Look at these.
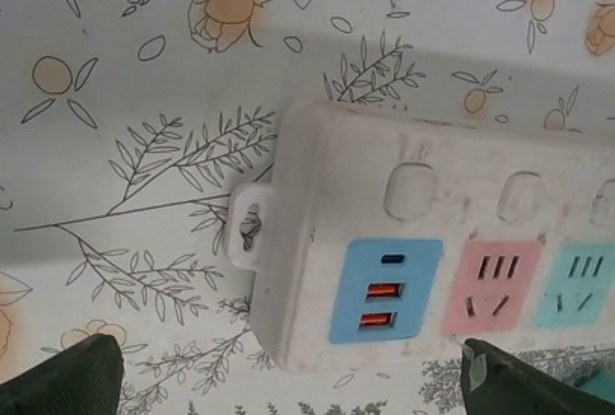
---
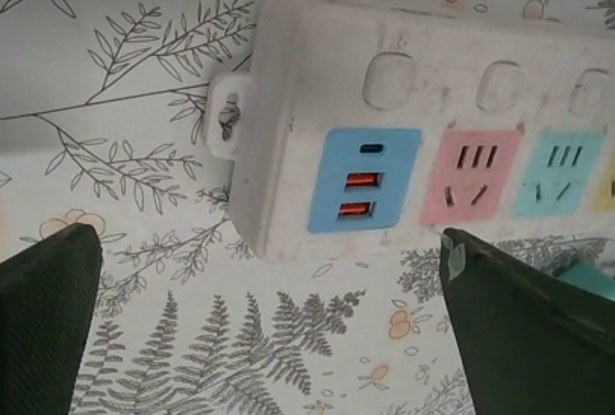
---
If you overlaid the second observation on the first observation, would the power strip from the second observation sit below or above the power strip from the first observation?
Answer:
above
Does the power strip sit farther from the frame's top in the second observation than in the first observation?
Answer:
no
